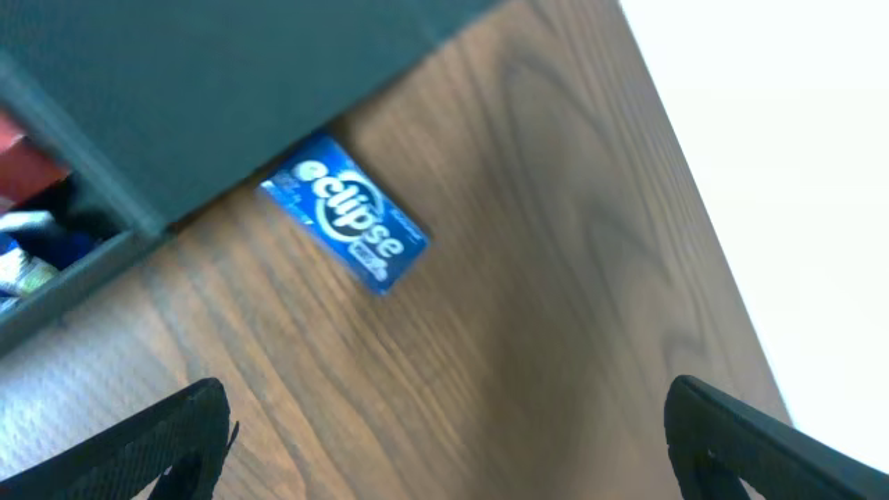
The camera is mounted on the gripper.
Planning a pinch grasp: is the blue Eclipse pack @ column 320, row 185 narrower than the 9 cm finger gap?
yes
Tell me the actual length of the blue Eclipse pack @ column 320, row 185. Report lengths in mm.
75 mm
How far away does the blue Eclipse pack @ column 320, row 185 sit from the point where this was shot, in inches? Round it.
8 in
